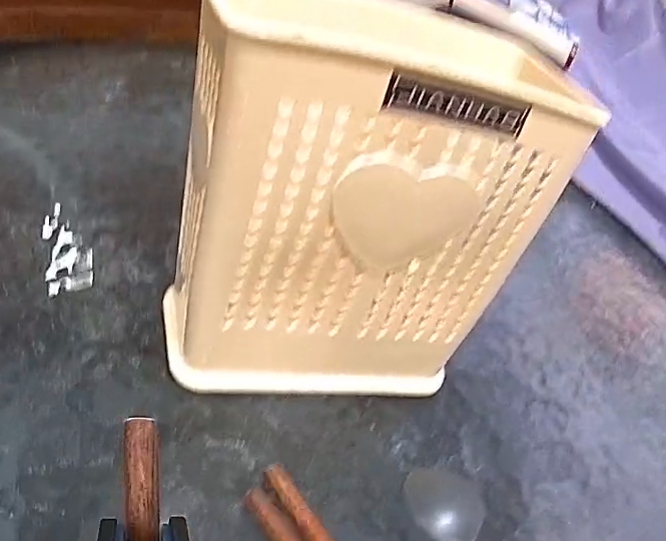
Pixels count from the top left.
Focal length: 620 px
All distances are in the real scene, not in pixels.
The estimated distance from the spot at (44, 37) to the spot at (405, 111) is 22.7 in.
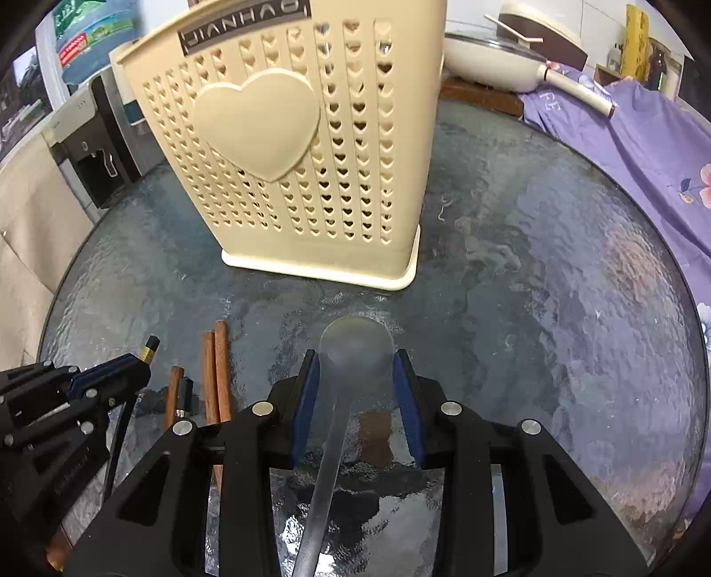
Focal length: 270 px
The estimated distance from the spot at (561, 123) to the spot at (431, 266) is 23.4 in.
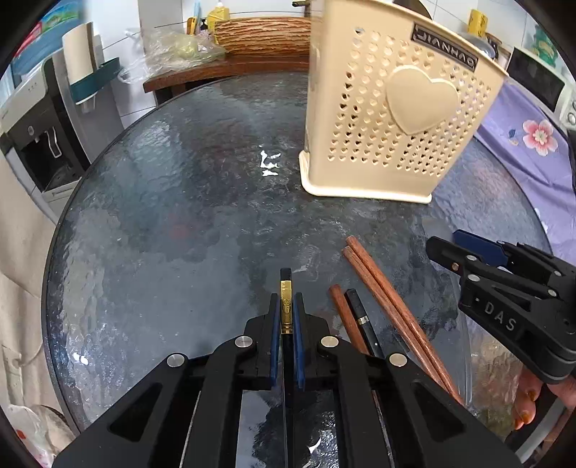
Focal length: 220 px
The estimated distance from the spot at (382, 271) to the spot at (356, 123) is 4.1 in.
